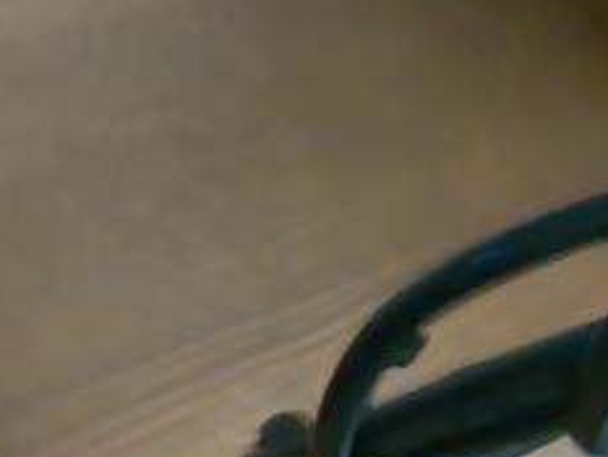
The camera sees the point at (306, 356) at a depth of 49.2 centimeters.
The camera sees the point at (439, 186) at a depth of 61.5 centimeters.
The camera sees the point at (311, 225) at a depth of 54.7 centimeters.
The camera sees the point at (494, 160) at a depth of 65.6 centimeters.
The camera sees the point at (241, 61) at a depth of 60.4 centimeters.
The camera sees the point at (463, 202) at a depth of 61.5 centimeters.
